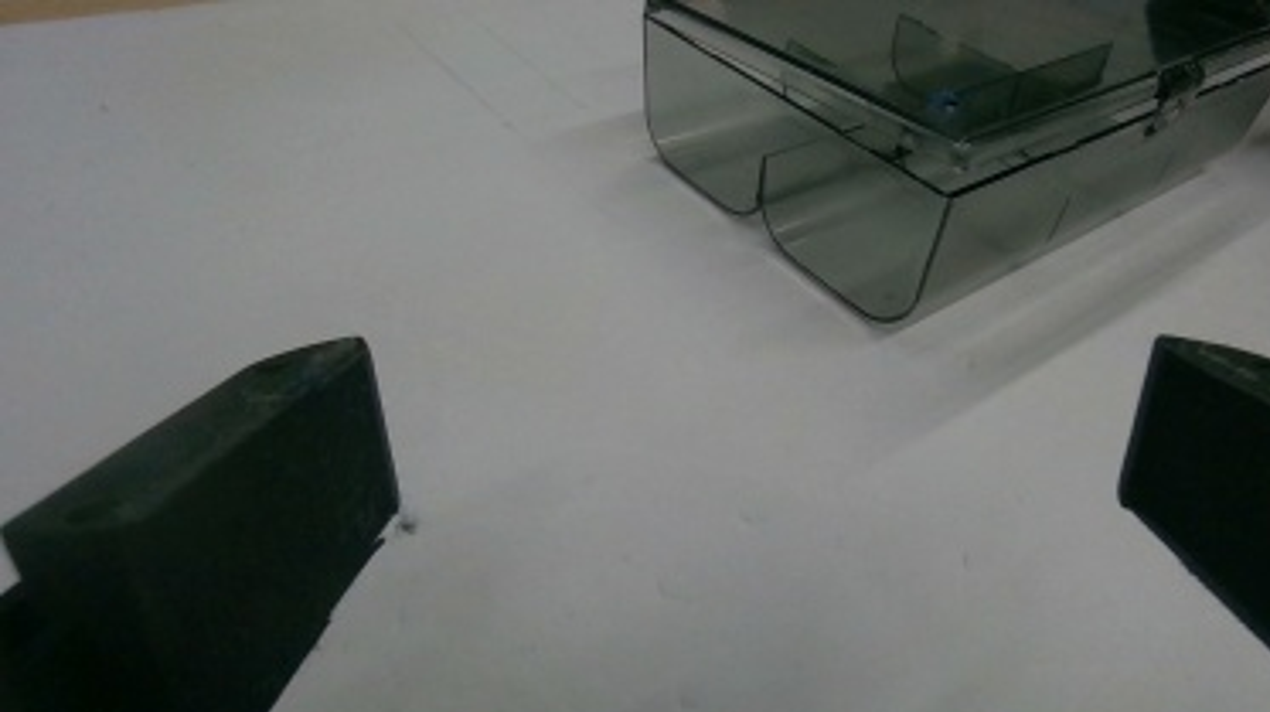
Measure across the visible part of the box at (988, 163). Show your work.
Actual span ≈ 18.7 cm
Endpoints: (665, 163), (1203, 163)
Span in the image = 1203 - 665 = 538 px
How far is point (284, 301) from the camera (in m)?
0.189
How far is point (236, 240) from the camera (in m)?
0.204
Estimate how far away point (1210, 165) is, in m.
0.286
